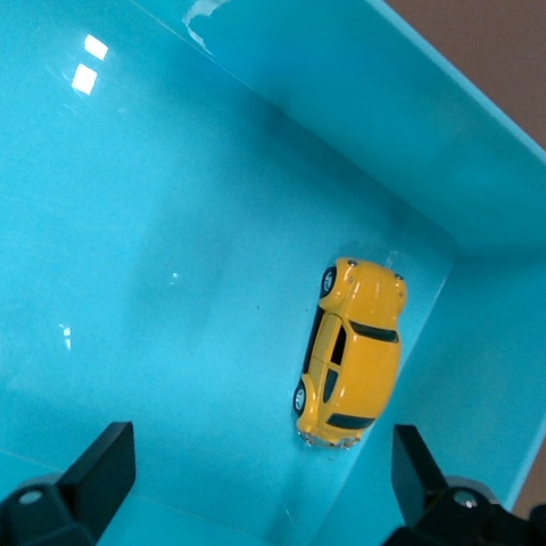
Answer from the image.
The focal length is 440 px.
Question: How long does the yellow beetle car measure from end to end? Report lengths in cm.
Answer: 10.7 cm

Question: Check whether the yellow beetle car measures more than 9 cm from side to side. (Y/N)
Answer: N

